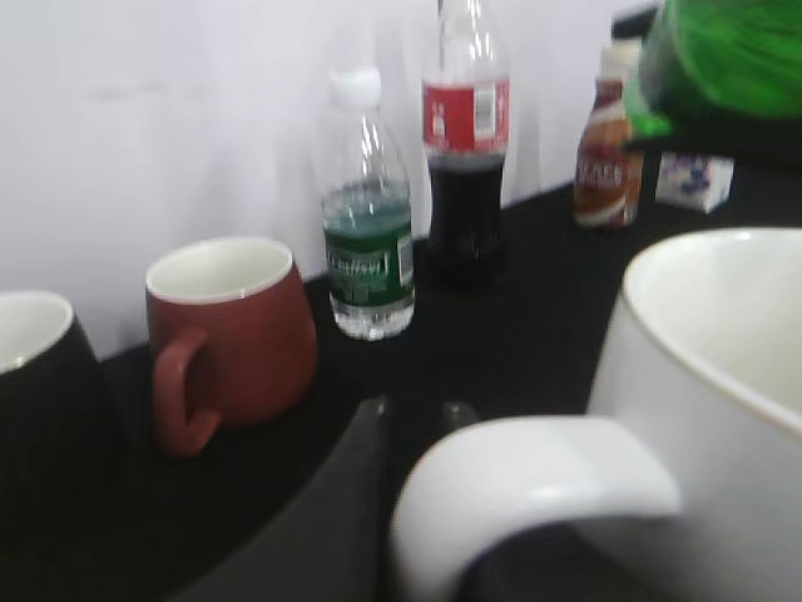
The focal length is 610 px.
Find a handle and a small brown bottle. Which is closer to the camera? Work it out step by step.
Handle: at (182, 438), depth ~ 28.6 cm
Small brown bottle: at (608, 172), depth ~ 49.9 cm
Depths: 28.6 < 49.9
Closer: handle
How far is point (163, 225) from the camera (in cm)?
40.9
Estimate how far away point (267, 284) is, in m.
0.308
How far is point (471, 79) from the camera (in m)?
0.400
